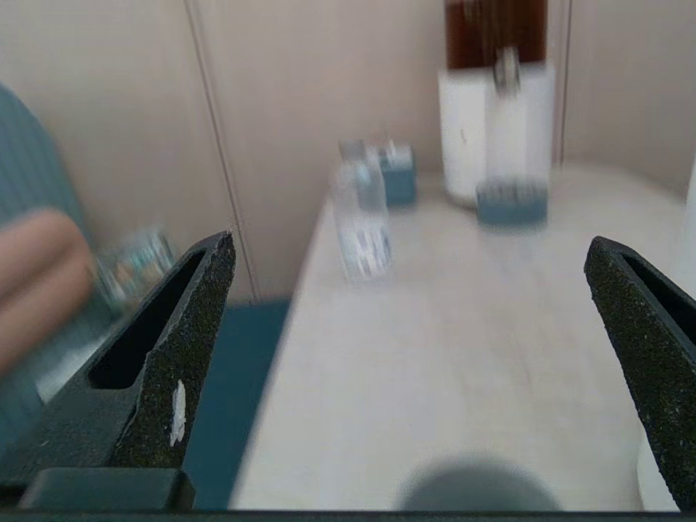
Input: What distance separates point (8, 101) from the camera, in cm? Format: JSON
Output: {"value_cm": 99.7}
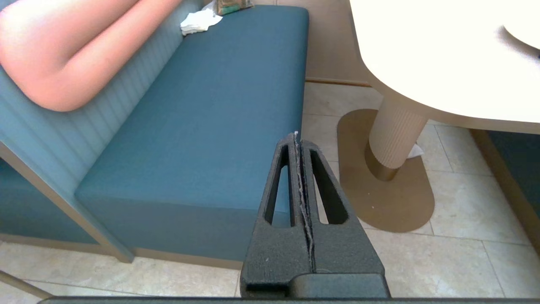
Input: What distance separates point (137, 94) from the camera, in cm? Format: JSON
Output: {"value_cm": 83.5}
